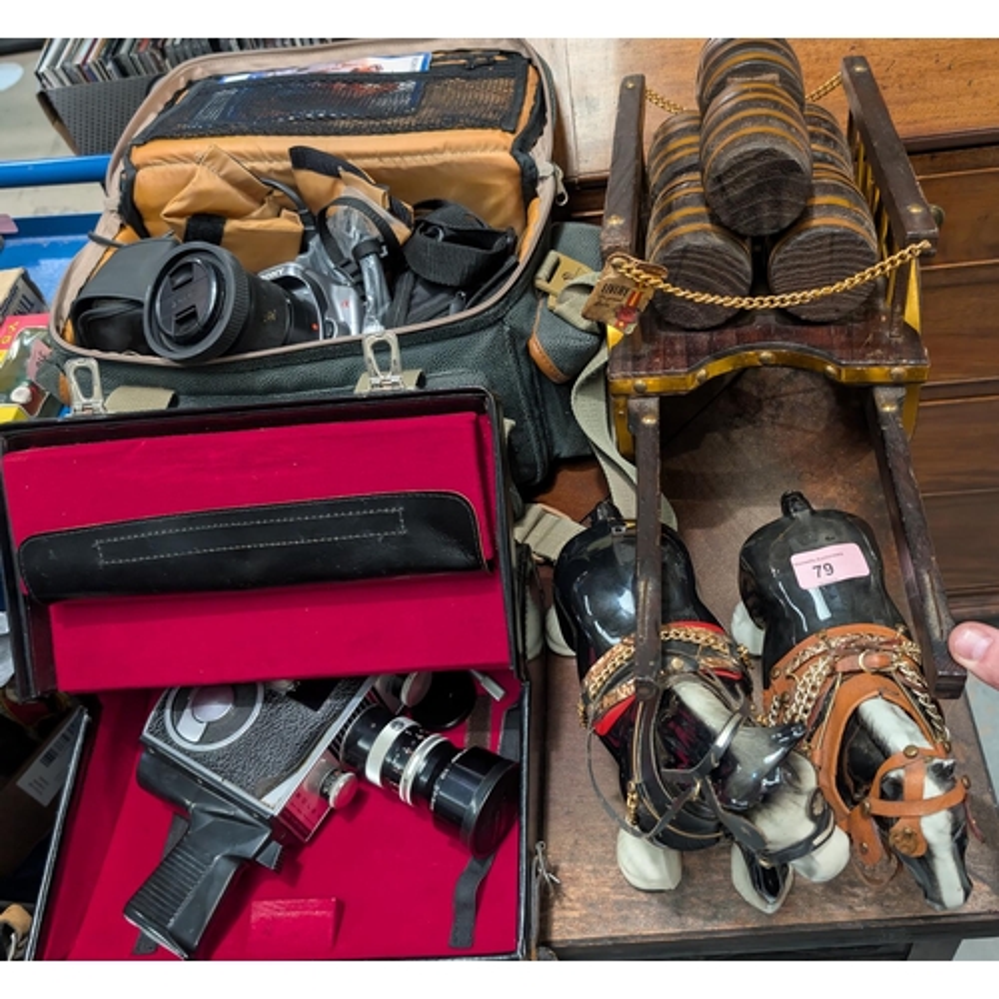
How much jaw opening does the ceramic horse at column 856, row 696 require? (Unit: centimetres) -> 8.3 cm
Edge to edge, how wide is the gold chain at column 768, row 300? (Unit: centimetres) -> 0.7 cm
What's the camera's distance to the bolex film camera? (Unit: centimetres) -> 86.6 cm
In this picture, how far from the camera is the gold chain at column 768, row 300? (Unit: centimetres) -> 80.3 cm
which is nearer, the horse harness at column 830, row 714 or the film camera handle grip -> the horse harness
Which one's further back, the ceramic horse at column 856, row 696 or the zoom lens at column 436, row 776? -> the zoom lens
